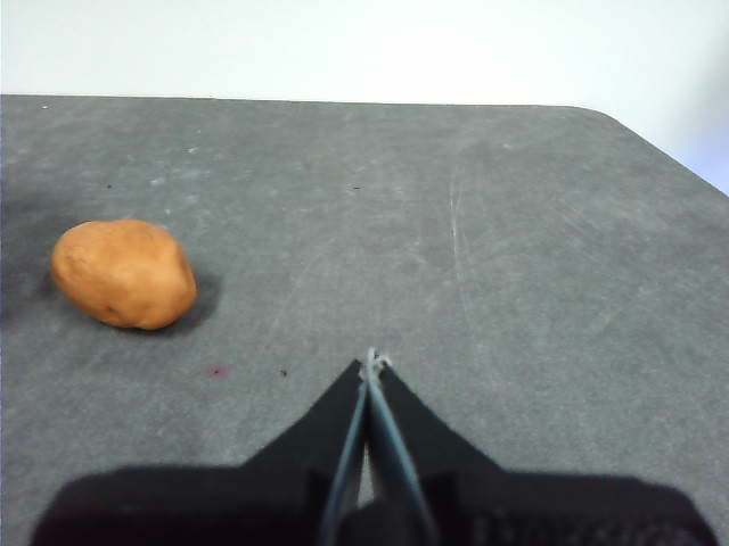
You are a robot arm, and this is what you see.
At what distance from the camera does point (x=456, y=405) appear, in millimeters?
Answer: 275
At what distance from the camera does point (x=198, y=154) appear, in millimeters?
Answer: 546
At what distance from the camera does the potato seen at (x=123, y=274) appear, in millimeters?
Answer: 281
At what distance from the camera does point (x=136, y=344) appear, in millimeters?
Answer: 304
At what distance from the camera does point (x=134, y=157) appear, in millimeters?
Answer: 528
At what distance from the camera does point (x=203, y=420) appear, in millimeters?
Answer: 259
